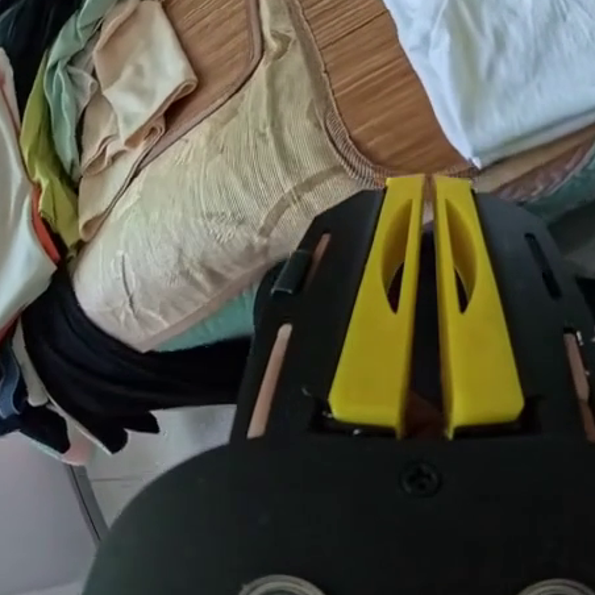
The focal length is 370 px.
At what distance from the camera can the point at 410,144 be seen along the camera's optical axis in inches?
8.69

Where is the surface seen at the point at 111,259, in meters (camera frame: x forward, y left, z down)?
(0.372, 0.192, -0.027)

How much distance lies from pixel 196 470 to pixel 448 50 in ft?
0.817

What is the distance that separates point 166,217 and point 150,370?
22.2cm

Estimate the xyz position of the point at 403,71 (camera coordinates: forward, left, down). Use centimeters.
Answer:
(22.5, -6.9, -16.0)

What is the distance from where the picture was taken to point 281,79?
0.301m

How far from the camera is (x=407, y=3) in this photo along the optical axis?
22.5 cm

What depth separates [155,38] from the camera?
45.4 cm

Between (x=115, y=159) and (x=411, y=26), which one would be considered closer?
(x=411, y=26)

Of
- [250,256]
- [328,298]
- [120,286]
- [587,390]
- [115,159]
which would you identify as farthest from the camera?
[115,159]

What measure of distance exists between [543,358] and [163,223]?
316 mm

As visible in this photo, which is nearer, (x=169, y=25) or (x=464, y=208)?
(x=464, y=208)

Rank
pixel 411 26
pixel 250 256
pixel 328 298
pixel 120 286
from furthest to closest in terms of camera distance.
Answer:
pixel 120 286, pixel 250 256, pixel 411 26, pixel 328 298

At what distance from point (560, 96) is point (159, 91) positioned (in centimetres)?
43.3

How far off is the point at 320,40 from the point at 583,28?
0.783 feet

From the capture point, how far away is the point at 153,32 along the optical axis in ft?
1.519

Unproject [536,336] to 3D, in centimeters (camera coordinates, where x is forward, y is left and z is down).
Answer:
(6.7, -4.8, 1.0)

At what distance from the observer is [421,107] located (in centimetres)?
21.6

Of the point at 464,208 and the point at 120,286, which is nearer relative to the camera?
the point at 464,208

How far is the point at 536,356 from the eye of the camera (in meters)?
0.064

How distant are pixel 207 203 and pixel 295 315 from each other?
236 mm

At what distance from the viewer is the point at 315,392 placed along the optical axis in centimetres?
7.2

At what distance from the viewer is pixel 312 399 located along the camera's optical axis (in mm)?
72
